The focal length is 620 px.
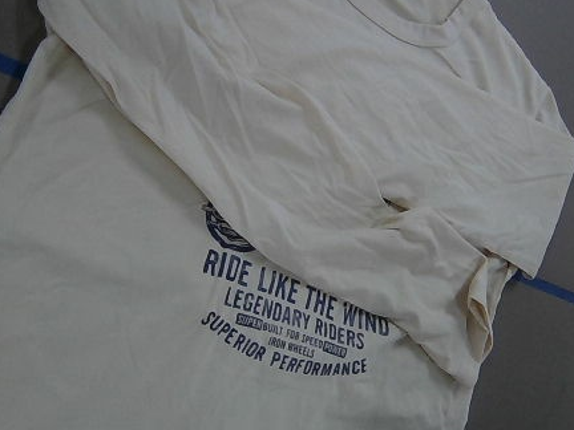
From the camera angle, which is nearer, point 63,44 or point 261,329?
point 63,44

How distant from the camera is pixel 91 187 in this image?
0.365 metres

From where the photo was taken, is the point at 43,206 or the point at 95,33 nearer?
the point at 43,206

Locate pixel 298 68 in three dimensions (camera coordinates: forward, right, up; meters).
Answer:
(0.449, 0.008, 0.106)

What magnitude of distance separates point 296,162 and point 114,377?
0.608 ft

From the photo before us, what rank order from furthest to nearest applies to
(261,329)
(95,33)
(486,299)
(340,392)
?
(486,299)
(340,392)
(261,329)
(95,33)

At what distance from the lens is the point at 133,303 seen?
369mm

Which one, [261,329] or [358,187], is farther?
[358,187]

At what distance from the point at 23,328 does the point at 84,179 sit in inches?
3.52

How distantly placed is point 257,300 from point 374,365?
0.108 m

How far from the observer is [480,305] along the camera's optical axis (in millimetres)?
499

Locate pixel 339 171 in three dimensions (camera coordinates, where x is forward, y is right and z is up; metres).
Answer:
(0.452, 0.038, 0.032)

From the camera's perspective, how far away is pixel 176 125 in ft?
1.300

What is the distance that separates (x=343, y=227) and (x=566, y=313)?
0.893 ft

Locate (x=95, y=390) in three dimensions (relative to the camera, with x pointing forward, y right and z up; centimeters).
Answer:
(35.3, -10.9, -10.0)

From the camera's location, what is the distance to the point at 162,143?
386 millimetres

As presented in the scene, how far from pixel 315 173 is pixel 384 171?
0.065 metres

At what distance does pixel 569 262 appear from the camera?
1.930 ft

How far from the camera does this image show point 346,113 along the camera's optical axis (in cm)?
46.6

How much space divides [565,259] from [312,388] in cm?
30.7

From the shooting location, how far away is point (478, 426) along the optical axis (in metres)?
0.506

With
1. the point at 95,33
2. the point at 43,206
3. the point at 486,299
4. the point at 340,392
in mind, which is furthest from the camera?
the point at 486,299

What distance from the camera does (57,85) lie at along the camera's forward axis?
363mm
